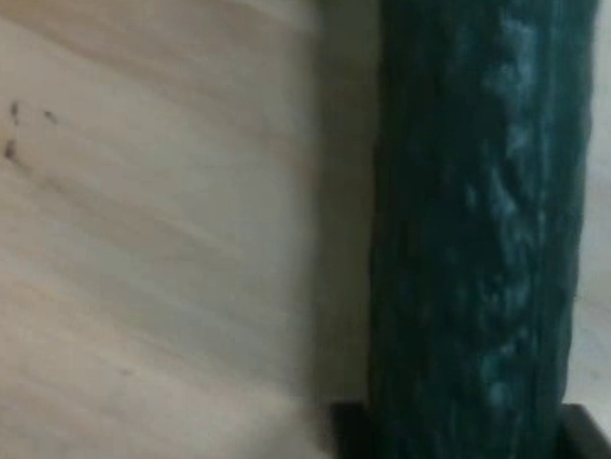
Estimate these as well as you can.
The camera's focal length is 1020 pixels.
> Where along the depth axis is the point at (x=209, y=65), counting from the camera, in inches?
8.3 inches
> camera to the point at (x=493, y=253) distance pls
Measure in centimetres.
16.1 centimetres
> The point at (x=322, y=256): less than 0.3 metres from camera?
Yes
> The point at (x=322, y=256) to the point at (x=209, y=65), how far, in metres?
0.045 metres
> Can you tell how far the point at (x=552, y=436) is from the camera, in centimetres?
16.5 centimetres
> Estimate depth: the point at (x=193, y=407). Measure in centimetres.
21.2 centimetres
